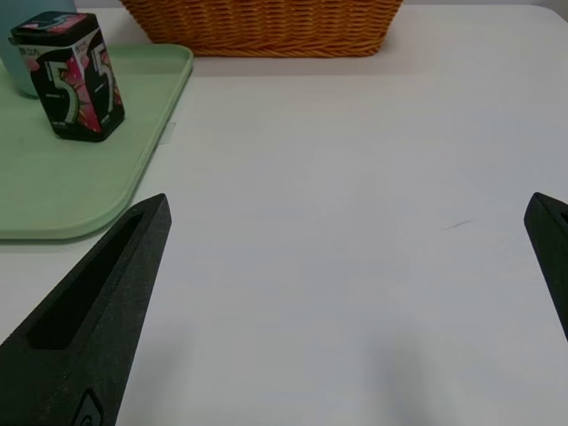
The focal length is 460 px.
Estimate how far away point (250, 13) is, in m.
0.41
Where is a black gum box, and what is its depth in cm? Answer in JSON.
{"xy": [60, 42], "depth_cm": 28.7}
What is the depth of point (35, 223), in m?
0.27
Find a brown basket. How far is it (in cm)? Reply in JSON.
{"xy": [234, 12], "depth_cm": 41.1}
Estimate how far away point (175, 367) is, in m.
0.20
